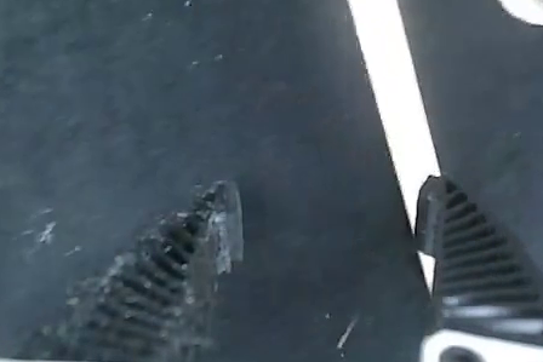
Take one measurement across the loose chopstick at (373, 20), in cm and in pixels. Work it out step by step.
Actual size ≈ 1.3 cm
Opposite edges: (354, 26), (400, 13)
Apparent size = √((400 - 354)² + (26 - 13)²) = 48 px
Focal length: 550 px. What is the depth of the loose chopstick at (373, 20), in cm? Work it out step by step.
Distance = focal length · actual size / apparent size = 550 · 1.3 / 48 = 14.9 cm
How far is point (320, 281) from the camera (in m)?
0.161
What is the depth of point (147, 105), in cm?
13.0
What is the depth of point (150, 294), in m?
0.092
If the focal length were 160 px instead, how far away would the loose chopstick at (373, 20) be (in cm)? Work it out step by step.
Distance = focal length · actual size / apparent size = 160 · 1.3 / 48 = 4.3 cm
